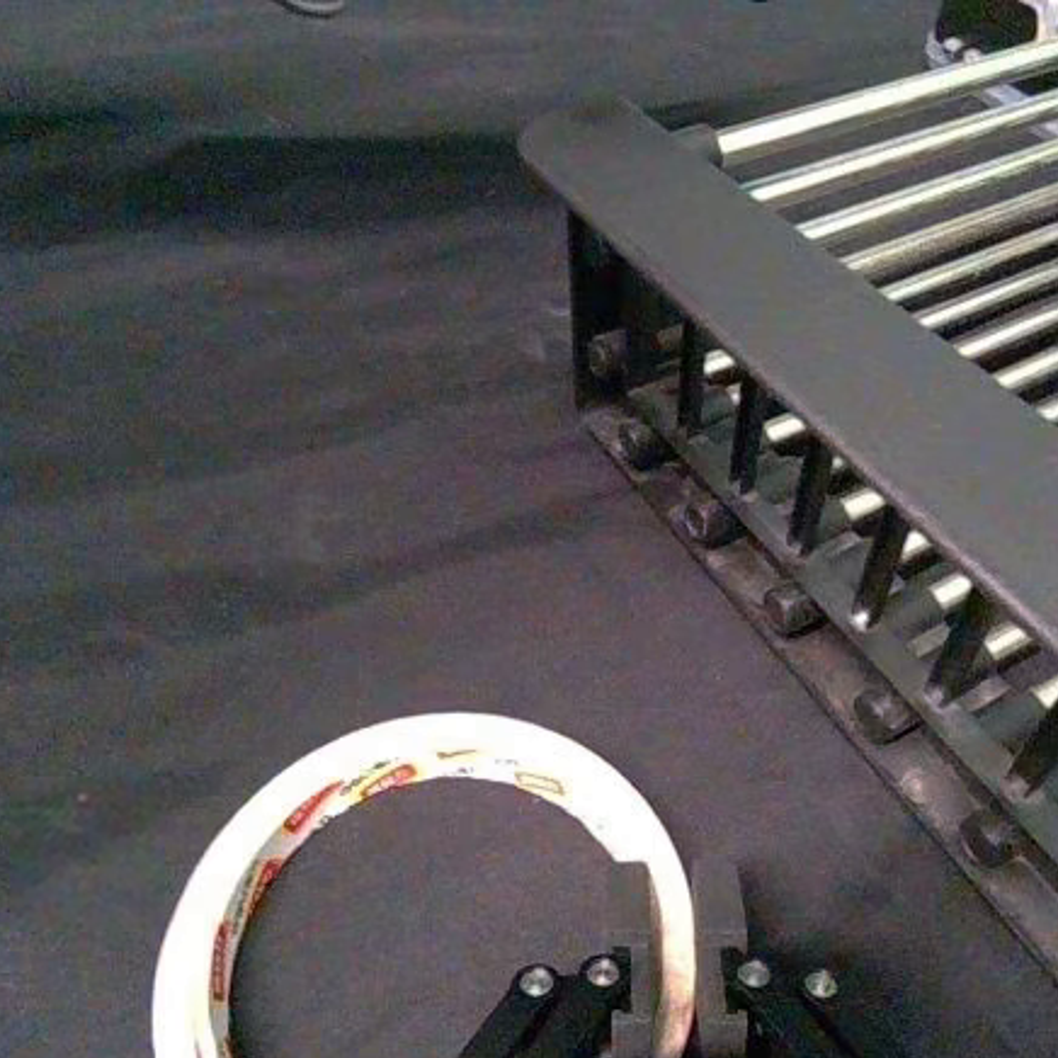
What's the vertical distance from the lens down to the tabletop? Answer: 0.177m
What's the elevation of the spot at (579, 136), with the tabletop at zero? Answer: 0.087m
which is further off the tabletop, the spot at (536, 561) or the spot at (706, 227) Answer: The spot at (706, 227)
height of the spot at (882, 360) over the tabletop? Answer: 0.087m
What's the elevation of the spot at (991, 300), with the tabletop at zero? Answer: 0.015m
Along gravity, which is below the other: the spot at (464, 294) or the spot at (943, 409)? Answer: The spot at (464, 294)
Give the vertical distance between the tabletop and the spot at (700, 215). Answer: 0.087m
